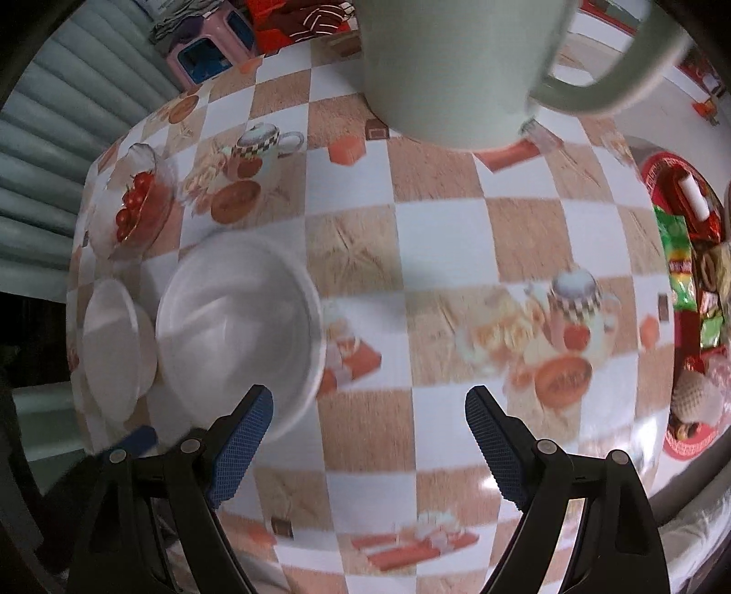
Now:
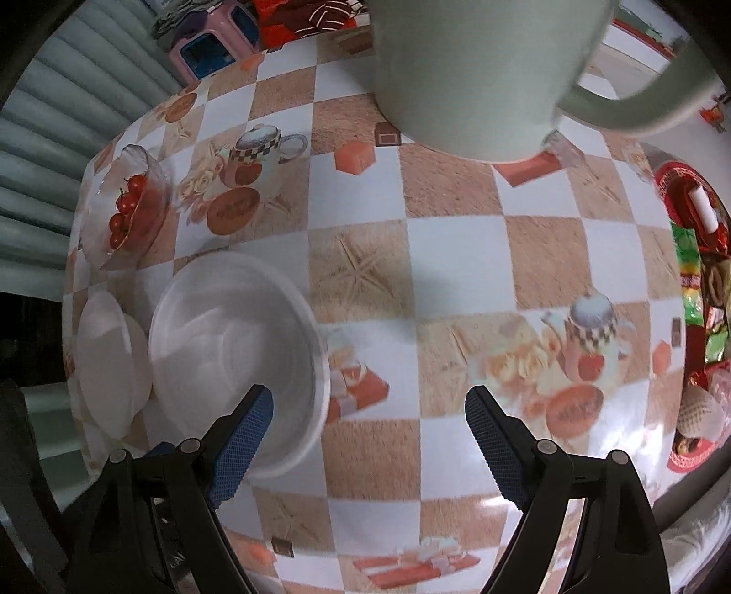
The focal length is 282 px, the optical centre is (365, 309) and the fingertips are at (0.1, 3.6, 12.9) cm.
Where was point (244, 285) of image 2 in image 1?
[246, 269]
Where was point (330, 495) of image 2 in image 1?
[327, 468]
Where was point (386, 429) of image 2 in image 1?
[380, 399]
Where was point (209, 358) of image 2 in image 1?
[213, 338]
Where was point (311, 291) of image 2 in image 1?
[308, 271]
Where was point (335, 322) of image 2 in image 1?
[330, 298]
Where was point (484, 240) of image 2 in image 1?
[466, 220]
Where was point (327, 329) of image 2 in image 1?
[323, 304]
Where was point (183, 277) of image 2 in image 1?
[188, 264]
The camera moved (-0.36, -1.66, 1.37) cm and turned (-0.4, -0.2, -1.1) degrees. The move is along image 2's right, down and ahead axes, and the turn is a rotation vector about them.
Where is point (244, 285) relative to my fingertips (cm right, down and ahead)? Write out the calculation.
Match in image 1: (246, 269)
Lens distortion: too large to triangulate
Depth ≈ 15.5 cm
Right of the camera ≈ -7.2 cm
Down from the camera ≈ -1.4 cm
From the fingertips = (right, down, depth) - fingertips = (-7.2, -1.4, 15.5) - (0.1, 3.6, 12.9) = (-7.3, -5.0, 2.6) cm
Between the fingers? no
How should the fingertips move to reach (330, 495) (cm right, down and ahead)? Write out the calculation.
Match in image 1: (327, 468)
Lens distortion: too large to triangulate
Depth ≈ 16.2 cm
Right of the camera ≈ -2.4 cm
Down from the camera ≈ 12.7 cm
From the fingertips = (right, down, depth) - fingertips = (-2.4, 12.7, 16.2) - (0.1, 3.6, 12.9) = (-2.5, 9.1, 3.3) cm
Between the fingers? no
